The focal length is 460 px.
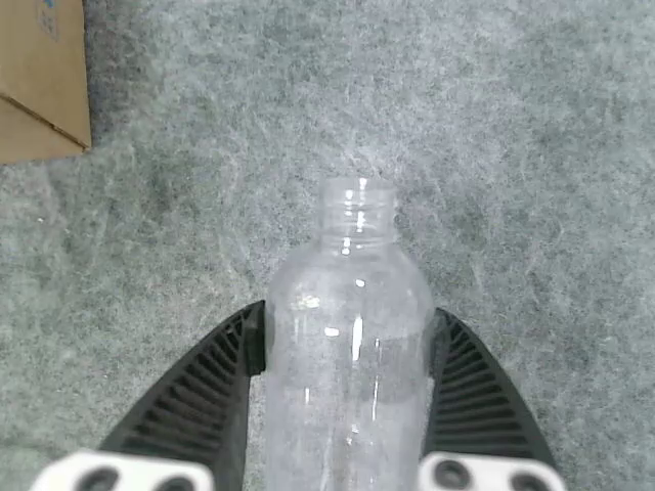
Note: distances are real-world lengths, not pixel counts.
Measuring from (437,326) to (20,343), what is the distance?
0.156 meters

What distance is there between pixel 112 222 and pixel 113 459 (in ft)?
0.407

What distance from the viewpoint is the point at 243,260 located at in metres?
0.178

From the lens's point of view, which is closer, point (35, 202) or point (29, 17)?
point (29, 17)

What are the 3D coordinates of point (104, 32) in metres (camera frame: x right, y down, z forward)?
(-0.095, -0.087, 0.189)

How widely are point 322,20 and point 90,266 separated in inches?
5.27

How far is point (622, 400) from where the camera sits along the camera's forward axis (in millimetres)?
169

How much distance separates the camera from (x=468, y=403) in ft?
0.319

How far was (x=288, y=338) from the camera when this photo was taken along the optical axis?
13.2 centimetres

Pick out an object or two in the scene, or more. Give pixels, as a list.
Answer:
- clear bottle [348, 400]

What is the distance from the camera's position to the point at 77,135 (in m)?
0.169

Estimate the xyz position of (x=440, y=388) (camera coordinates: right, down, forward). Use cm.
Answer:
(2.3, 3.2, 10.4)

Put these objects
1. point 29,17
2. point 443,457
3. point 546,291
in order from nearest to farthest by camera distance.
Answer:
point 443,457
point 29,17
point 546,291

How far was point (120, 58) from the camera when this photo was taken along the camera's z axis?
7.37 inches

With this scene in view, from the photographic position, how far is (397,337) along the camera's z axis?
0.425 ft

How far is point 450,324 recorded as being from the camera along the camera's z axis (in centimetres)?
13.1

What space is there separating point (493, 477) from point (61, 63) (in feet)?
0.599

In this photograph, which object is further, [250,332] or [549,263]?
[549,263]
